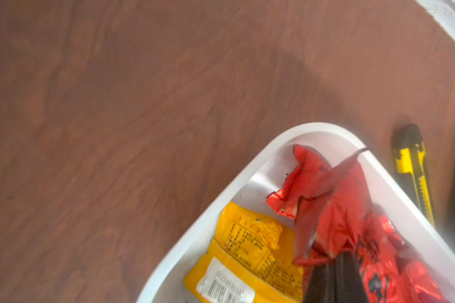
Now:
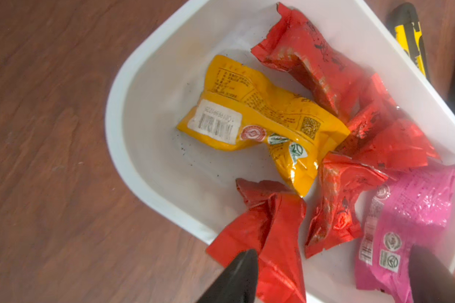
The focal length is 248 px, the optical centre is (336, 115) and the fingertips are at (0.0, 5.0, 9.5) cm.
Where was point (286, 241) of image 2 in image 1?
out of view
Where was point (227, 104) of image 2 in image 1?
[240, 274]
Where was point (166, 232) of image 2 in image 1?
out of view
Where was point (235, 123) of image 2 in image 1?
[248, 299]
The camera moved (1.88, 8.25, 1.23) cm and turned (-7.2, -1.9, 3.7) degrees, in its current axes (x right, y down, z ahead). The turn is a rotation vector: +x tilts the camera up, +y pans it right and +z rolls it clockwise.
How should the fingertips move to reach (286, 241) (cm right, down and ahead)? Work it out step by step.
Same point in image 1: out of view, so can't triangulate
Estimated depth: about 12.5 cm
Right of the camera: about -2.5 cm
Down from the camera: about 5.9 cm
From the fingertips = (right, down, depth) - fingertips = (-2.5, 5.9, 12.5) - (0.0, 5.0, 9.5) = (-2.5, 0.9, 3.0) cm
Between the fingers? no
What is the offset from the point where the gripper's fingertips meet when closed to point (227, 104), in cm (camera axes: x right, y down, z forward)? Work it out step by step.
Same point in image 1: (240, 274)
Lens distortion: small
Without the rotation = (240, 274) rotated by (7.2, 1.9, -3.7) degrees = (264, 237)
Parallax in y = 237 - 104 = 133 px
Pixels from centre = 237 - 115 = 122 px
Depth = (focal length * move down - pixels from centre * move ahead) / parallax = (248 * 8.25 - 122 * 1.23) / 133 = (2046 - 150.06) / 133 = 1895.94 / 133 = 14.3 cm
Right of the camera = (x - centre x) * depth / focal length = (227 - 336) * 14.3 / 248 = -6.3 cm
Down from the camera = (y - centre y) * depth / focal length = (104 - 115) * 14.3 / 248 = -0.6 cm
From the fingertips = (right, down, depth) - fingertips = (-6.3, -0.6, 14.3) - (0.0, 5.0, 9.5) = (-6.3, -5.6, 4.8) cm
Between the fingers? no
